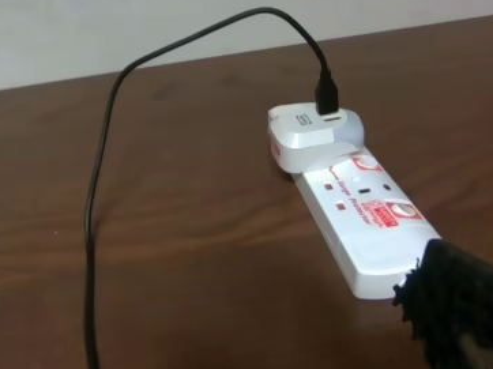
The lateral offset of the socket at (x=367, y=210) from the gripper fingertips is five inches right.
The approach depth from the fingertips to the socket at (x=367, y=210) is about seven inches.
